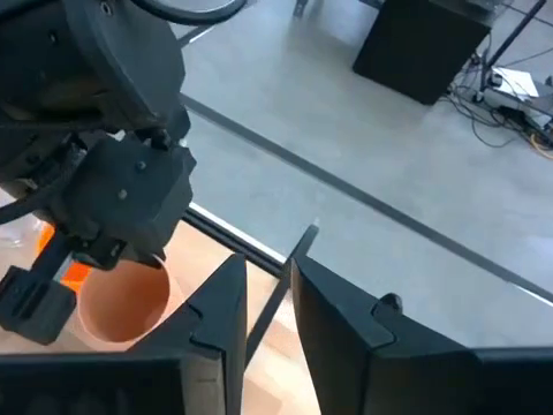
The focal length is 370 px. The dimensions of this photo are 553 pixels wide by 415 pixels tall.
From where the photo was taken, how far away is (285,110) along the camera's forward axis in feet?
7.091

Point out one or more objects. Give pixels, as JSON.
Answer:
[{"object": "terracotta tumbler", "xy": [125, 306]}]

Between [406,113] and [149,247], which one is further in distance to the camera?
[406,113]

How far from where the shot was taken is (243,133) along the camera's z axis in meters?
1.955

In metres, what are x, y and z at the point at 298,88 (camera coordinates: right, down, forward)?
(0.133, -0.731, 2.318)

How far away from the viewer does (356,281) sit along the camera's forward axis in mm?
1594

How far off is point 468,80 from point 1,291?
3079mm

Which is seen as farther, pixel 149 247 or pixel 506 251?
pixel 506 251

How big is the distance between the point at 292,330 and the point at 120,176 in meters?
0.378

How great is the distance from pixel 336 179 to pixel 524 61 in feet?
7.036

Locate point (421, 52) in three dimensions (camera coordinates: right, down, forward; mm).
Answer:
(856, -924, 2306)

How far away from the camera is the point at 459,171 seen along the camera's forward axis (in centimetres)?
222.2

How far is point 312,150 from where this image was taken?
2018mm

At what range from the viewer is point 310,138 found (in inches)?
81.28

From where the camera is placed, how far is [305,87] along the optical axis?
2.344 meters

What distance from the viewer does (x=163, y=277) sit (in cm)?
31.6

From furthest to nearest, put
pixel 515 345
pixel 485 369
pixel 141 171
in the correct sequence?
pixel 515 345, pixel 141 171, pixel 485 369

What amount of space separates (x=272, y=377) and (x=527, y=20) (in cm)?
295.9
